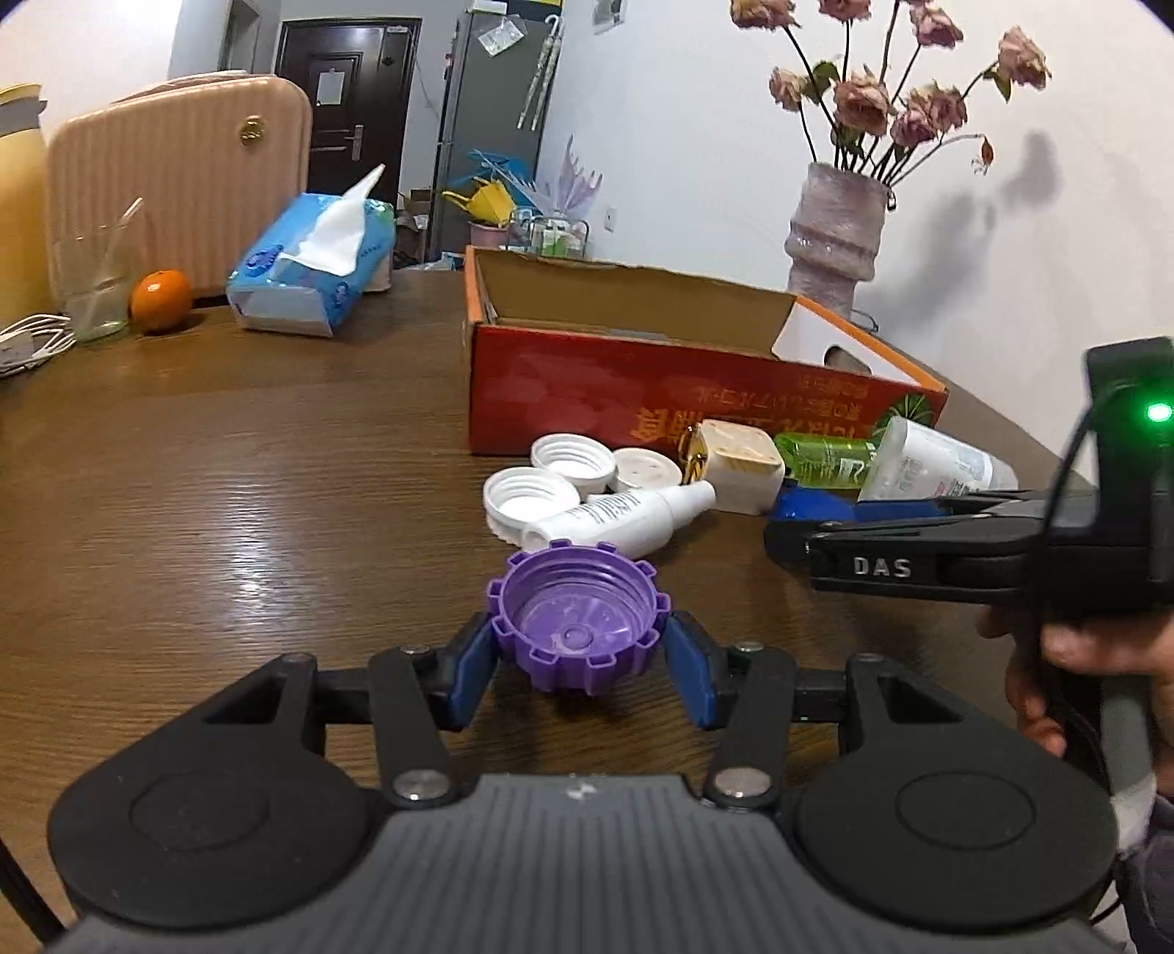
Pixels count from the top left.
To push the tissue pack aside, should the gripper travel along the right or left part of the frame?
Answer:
left
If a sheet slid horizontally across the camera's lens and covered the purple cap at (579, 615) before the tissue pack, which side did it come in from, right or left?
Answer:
right
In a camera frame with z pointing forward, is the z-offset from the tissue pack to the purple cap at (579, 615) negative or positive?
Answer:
negative
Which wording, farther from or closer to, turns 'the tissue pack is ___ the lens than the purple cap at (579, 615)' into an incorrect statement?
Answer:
closer to
